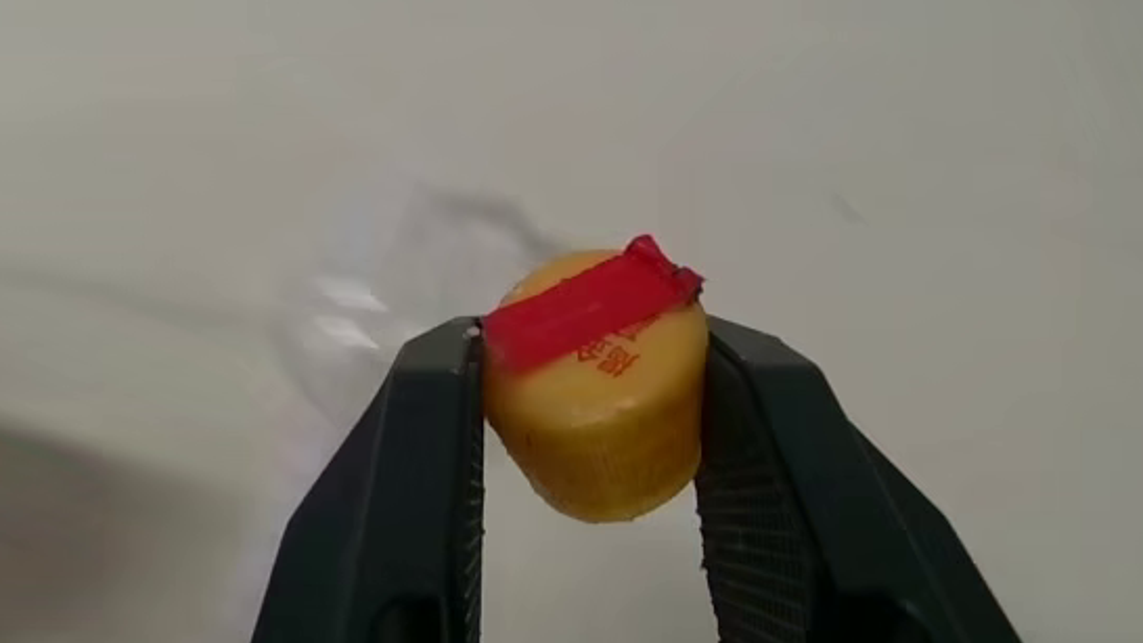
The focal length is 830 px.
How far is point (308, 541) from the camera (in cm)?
6.4
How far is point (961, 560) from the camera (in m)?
0.06
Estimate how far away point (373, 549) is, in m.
0.06
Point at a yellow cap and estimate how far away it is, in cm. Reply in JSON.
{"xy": [599, 424], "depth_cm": 8.1}
